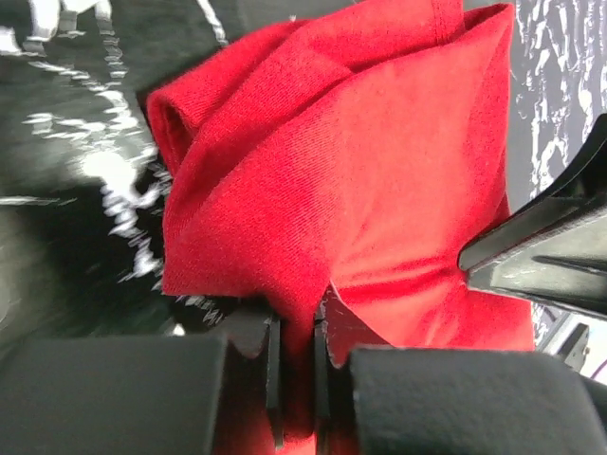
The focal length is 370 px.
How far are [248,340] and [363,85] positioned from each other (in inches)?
4.05

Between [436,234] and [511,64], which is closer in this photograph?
[436,234]

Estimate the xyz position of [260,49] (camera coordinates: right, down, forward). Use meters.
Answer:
(-0.015, -0.060, 0.122)

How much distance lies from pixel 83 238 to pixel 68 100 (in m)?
0.04

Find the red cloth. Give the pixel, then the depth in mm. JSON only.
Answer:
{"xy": [379, 172], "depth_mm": 157}

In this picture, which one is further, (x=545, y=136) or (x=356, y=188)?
(x=545, y=136)

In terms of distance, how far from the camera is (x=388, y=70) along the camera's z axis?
145 millimetres

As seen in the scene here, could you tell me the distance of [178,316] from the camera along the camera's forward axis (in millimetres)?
133

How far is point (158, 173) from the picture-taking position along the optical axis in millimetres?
120

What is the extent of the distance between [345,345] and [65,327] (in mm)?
89

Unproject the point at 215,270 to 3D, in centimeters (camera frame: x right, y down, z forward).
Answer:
(-2.5, 1.1, 10.6)

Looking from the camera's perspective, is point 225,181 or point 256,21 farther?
point 256,21

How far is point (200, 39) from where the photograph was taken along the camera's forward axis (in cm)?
12.0

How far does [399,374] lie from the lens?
0.04 metres

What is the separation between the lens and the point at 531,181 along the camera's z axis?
11.72 inches

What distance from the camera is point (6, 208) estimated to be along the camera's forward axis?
3.85 inches

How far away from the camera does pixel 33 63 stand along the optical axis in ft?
0.31

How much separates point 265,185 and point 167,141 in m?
0.04
